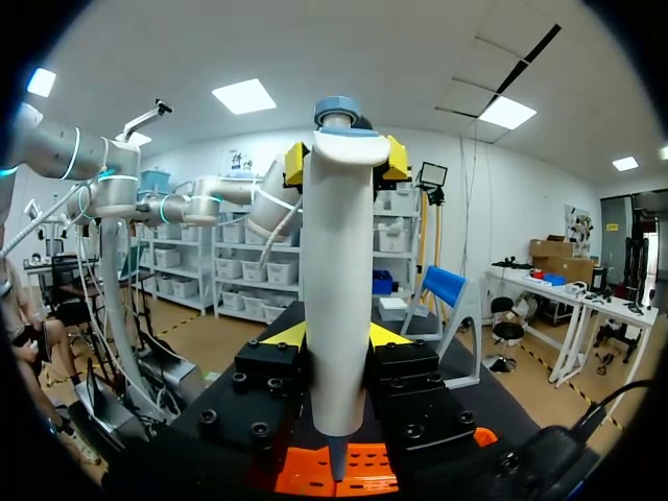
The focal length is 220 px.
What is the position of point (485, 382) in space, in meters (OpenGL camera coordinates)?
(0.366, -0.346, -0.374)

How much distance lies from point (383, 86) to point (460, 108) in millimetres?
960

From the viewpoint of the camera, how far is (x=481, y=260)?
2.587 meters

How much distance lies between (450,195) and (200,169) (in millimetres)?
3773

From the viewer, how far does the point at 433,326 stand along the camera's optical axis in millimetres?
787

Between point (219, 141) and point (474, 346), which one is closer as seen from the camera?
point (474, 346)

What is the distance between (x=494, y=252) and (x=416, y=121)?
2086 mm

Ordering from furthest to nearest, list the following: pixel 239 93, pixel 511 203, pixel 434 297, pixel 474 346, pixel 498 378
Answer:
pixel 511 203, pixel 239 93, pixel 498 378, pixel 434 297, pixel 474 346

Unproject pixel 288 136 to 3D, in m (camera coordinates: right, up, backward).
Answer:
(-0.708, 1.520, -2.802)

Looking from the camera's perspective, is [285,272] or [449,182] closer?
[285,272]

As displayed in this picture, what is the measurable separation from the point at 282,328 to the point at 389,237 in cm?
158.1

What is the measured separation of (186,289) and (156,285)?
728mm

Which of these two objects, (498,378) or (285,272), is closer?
(498,378)

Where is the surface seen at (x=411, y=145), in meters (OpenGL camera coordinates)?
(0.982, 1.319, -2.644)

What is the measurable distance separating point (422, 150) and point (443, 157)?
31.0 centimetres

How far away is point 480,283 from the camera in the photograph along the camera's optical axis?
8.495 feet

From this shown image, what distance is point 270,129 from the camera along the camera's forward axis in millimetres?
2826

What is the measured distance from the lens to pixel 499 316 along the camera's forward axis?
1.910 meters

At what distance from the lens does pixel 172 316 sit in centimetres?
214.2

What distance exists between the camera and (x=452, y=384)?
15.26 inches

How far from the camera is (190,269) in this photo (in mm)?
2662

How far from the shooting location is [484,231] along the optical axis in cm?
257.7

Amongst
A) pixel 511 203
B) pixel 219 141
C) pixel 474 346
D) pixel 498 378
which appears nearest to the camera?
pixel 474 346
